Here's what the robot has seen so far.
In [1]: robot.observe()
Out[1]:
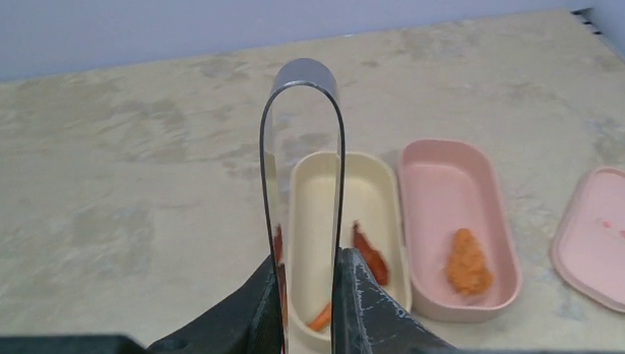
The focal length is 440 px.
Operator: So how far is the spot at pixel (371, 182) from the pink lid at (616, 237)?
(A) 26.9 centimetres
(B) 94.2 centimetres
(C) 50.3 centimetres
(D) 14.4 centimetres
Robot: A
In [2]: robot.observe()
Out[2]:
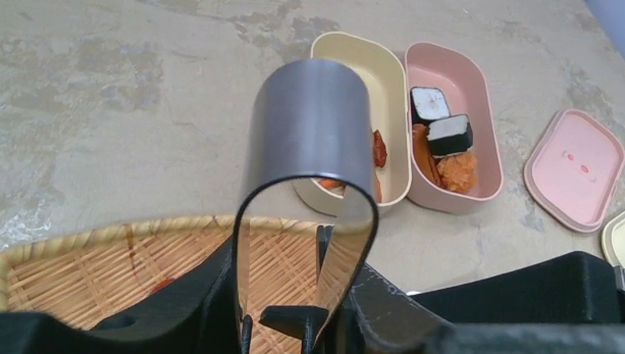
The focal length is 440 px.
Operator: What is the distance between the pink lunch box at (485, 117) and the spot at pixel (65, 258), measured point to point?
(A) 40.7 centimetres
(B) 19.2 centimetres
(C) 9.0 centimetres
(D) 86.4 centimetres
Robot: A
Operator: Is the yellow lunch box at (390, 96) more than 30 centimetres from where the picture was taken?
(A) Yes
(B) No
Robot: A
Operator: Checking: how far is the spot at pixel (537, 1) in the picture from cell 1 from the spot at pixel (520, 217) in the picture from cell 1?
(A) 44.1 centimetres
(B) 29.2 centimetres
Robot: A
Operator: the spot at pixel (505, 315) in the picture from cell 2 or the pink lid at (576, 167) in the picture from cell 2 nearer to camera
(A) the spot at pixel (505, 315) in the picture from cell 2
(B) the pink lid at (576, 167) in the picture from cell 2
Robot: A
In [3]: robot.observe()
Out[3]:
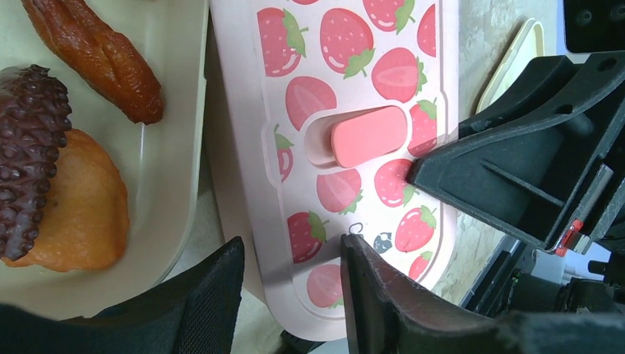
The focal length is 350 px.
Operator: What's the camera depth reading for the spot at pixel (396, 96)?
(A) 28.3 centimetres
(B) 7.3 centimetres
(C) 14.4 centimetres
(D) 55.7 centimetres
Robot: C
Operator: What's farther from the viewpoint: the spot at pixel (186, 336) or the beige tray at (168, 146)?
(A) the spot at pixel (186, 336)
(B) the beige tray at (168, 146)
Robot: B
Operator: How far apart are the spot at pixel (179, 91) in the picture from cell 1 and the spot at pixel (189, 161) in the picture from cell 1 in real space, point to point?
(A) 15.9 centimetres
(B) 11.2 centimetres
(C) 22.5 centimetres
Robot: B
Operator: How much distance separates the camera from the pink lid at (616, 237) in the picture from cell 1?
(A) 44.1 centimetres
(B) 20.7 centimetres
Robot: A
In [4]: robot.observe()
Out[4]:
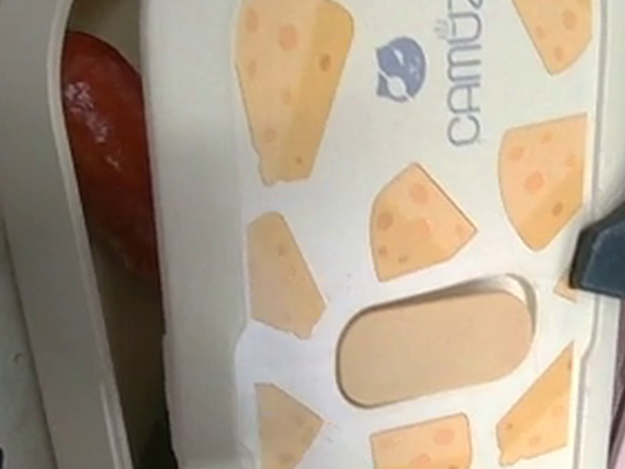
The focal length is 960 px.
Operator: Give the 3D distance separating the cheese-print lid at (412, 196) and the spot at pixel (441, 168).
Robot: 0.8 centimetres.
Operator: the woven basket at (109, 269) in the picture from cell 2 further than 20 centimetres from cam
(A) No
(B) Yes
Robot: B
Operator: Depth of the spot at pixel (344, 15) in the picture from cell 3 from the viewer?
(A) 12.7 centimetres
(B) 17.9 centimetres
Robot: A
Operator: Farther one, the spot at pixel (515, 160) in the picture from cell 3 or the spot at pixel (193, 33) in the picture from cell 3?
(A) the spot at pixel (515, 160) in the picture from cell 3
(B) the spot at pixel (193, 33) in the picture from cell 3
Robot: A
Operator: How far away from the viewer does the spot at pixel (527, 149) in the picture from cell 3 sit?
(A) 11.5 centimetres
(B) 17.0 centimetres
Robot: B
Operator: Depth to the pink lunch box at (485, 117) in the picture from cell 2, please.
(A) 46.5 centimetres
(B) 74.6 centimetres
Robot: A
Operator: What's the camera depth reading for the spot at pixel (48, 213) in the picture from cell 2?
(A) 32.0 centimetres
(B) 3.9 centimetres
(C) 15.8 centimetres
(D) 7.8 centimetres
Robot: A
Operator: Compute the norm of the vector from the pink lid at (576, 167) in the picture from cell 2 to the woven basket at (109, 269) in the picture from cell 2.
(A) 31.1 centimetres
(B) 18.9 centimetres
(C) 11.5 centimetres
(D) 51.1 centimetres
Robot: D
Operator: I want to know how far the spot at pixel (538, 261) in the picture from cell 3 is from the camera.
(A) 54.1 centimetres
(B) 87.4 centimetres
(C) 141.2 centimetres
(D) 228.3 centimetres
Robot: A
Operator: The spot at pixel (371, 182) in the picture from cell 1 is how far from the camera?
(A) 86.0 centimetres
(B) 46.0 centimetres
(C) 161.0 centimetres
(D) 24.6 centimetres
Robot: B
